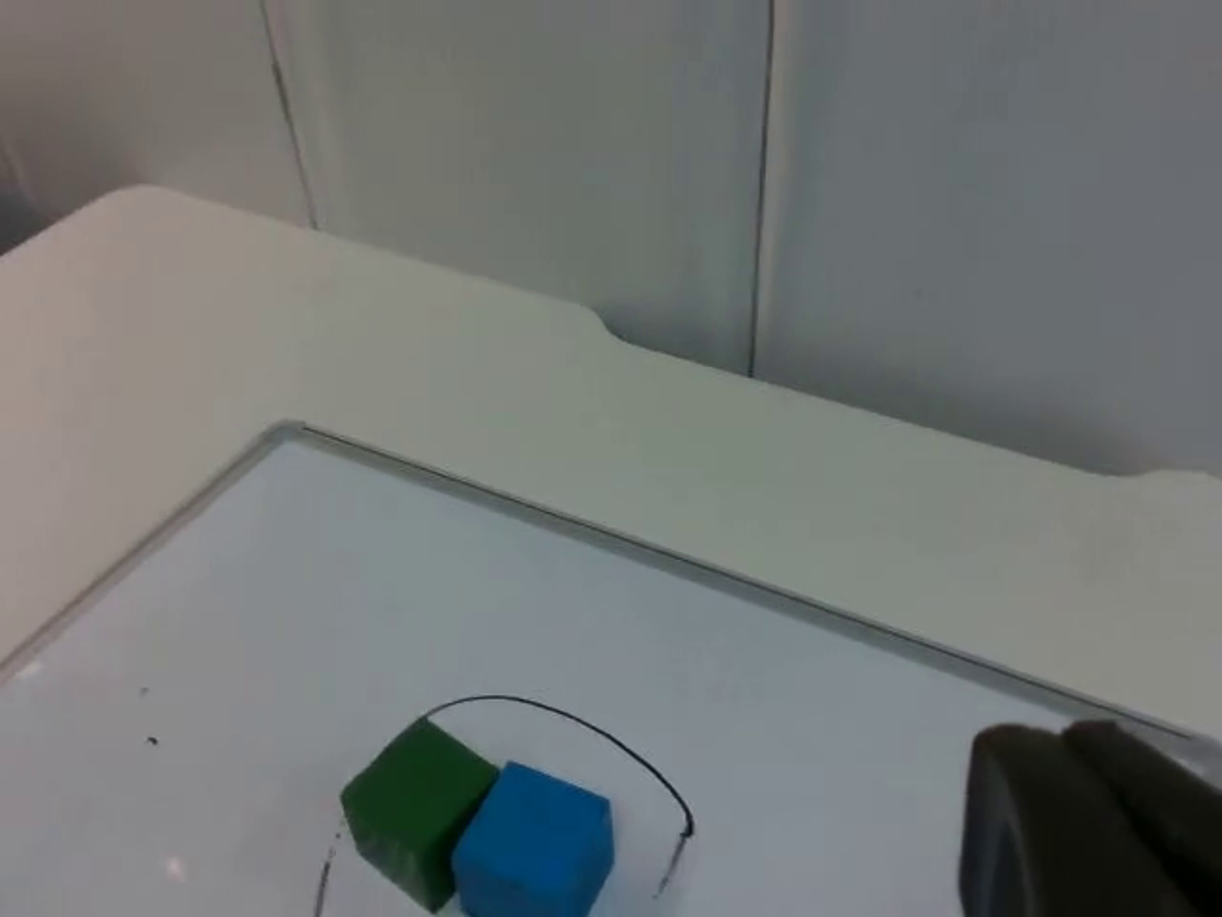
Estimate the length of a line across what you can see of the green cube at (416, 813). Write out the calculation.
Actual size ≈ 6.4 cm
Edge pixels: (379, 869), (464, 745)
Size in the image = √((464 − 379)² + (869 − 745)²) = 150 px
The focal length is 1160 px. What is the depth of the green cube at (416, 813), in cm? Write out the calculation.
Depth = focal length × actual size ÷ size in the image = 1160 × 6.4 ÷ 150 = 49.5 cm
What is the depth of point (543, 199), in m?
0.806
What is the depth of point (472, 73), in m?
0.766
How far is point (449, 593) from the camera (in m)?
0.647
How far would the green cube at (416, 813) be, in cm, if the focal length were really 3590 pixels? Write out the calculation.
Depth = focal length × actual size ÷ size in the image = 3590 × 6.4 ÷ 150 = 153.2 cm
